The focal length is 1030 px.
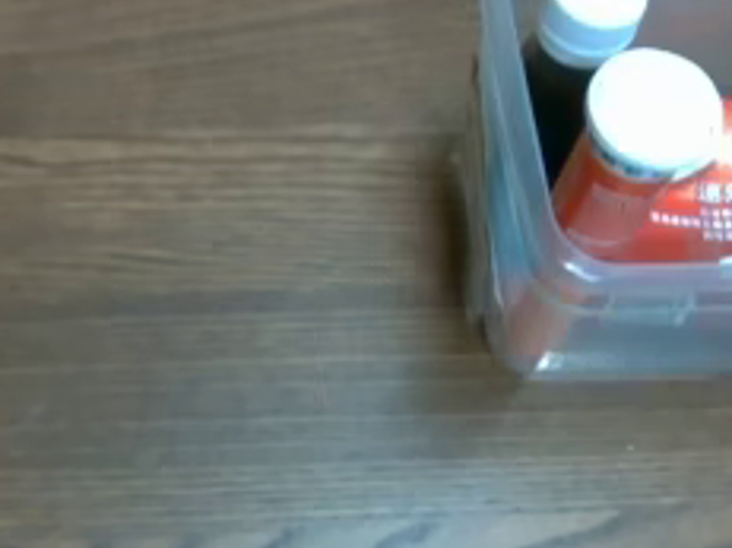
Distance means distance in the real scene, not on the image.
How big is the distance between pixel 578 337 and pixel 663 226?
0.067 metres

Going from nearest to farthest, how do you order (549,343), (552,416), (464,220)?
(549,343)
(552,416)
(464,220)

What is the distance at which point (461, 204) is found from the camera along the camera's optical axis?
0.412m

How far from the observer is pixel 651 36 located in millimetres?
395

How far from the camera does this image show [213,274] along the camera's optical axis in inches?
15.11

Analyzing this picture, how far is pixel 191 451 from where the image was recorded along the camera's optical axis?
35.1cm

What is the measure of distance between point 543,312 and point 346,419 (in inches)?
3.33

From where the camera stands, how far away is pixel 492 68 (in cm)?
32.1

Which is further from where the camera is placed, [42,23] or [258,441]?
[42,23]

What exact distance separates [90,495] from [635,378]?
0.661ft

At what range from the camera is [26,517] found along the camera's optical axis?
0.333m

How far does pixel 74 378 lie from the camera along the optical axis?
357 mm

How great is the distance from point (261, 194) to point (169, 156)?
3.9 centimetres

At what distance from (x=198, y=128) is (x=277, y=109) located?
0.033m

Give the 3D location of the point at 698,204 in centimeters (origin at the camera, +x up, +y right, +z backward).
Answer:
(2.4, 11.9, -37.9)

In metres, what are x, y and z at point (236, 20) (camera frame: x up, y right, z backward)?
(0.105, -0.055, -0.440)

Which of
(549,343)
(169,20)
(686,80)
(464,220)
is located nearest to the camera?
(686,80)

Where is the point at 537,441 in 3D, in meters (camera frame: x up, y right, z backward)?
(-0.061, 0.061, -0.369)

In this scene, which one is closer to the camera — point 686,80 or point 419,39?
point 686,80

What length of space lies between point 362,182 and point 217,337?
88mm

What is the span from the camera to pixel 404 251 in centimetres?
39.8

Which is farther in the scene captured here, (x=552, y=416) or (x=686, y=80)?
(x=552, y=416)

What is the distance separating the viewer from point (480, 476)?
36.0cm
